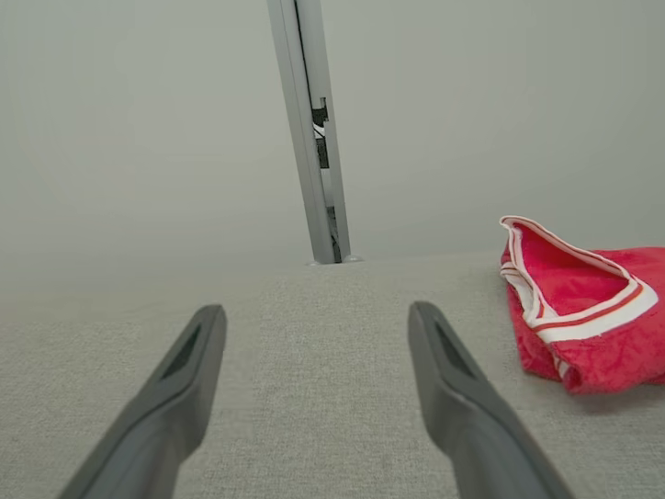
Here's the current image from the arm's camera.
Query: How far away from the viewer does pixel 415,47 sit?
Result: Its depth is about 64.2 cm.
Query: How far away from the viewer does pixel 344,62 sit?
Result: Its depth is about 65.8 cm.
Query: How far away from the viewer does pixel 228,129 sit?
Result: Its depth is about 70.2 cm.
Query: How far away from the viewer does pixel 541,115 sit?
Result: Its depth is about 66.7 cm.
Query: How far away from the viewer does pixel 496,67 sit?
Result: Its depth is about 64.5 cm.
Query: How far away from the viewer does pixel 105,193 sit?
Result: Its depth is about 74.8 cm.
